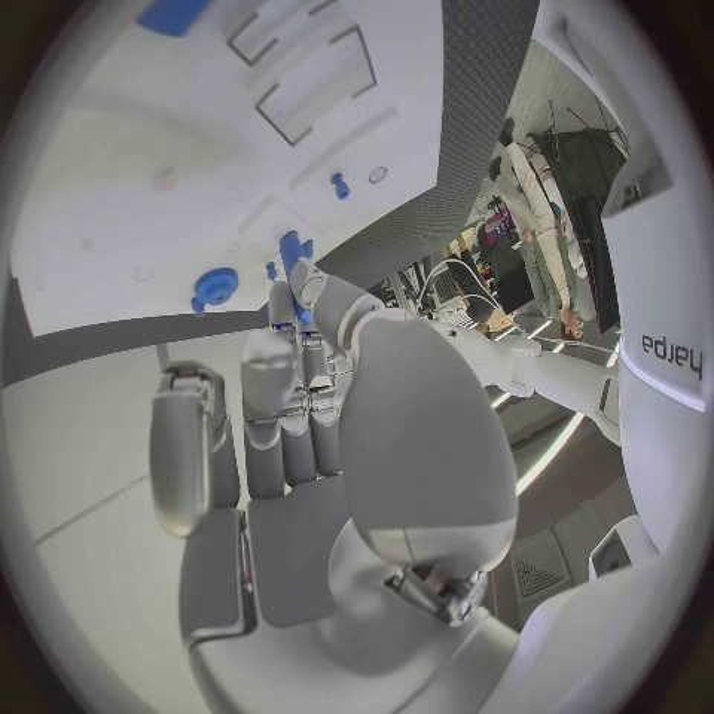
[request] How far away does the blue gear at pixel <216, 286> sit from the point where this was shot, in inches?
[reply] 8.6 inches.
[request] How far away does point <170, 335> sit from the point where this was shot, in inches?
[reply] 11.1 inches.
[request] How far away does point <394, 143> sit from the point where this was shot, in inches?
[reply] 6.0 inches.
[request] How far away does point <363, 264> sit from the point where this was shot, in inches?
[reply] 17.9 inches.
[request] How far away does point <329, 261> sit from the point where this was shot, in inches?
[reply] 14.2 inches.
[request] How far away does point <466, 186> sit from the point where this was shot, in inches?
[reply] 10.7 inches.
